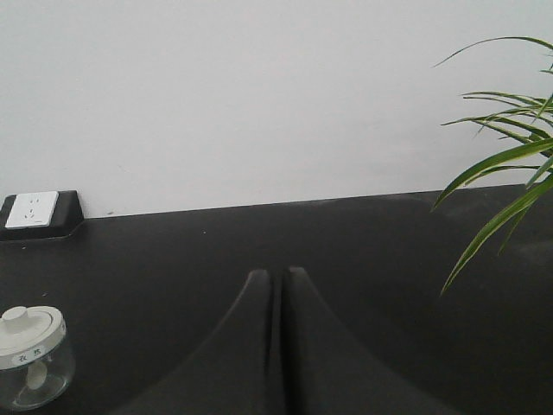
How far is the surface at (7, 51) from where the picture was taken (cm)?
80.6 cm

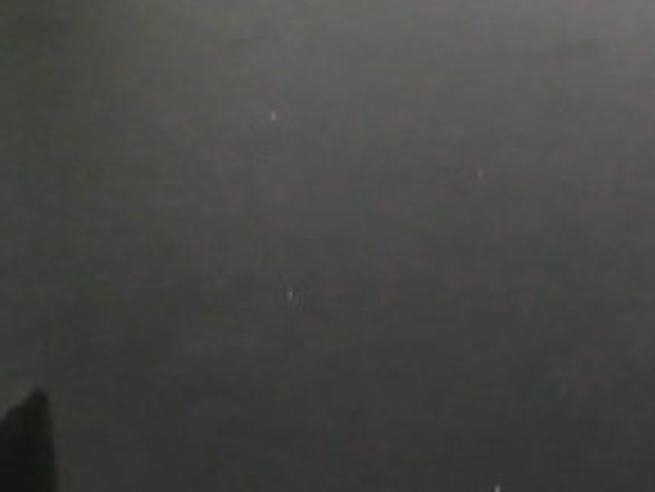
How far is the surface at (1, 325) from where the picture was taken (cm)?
38.2 cm

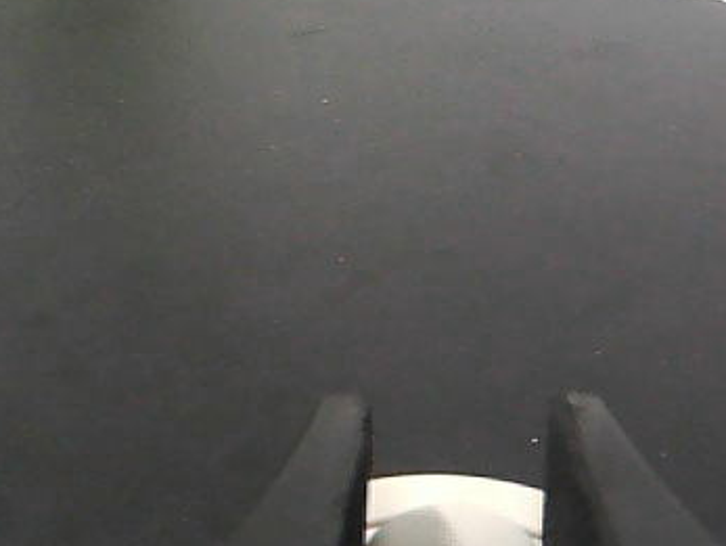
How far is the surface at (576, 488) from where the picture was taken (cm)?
9.9 cm

